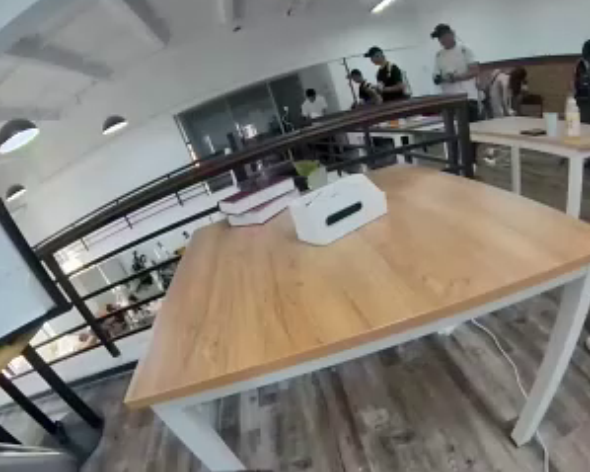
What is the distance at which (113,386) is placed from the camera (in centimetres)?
153.9

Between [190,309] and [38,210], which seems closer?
[190,309]

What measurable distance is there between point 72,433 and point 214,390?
1642 millimetres

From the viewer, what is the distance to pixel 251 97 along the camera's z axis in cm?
645.7

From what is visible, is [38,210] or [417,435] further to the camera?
[38,210]

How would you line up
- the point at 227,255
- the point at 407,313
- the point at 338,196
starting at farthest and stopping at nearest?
the point at 227,255, the point at 338,196, the point at 407,313

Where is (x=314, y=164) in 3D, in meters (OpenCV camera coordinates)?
(0.074, -0.265, 1.147)

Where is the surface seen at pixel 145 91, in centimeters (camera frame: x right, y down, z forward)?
(-285.4, -302.9, 557.8)

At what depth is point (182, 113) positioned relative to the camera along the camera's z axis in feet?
20.26

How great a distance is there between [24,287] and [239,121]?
252.54 inches

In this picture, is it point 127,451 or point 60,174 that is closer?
point 127,451

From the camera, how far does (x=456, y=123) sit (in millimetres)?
1703

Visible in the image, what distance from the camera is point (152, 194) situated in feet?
4.90

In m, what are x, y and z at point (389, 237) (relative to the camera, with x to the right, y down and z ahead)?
(0.217, -0.001, 0.691)

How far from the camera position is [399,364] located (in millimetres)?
1232

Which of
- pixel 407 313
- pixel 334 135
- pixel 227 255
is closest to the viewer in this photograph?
pixel 407 313

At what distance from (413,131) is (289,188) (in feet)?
5.55

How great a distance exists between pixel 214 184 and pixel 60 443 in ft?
18.94

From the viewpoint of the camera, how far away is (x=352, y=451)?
35.02 inches

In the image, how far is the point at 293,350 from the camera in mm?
422

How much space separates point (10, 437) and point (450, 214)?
1.99 meters

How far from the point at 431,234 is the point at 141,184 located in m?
6.56

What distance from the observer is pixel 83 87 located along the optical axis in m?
4.98
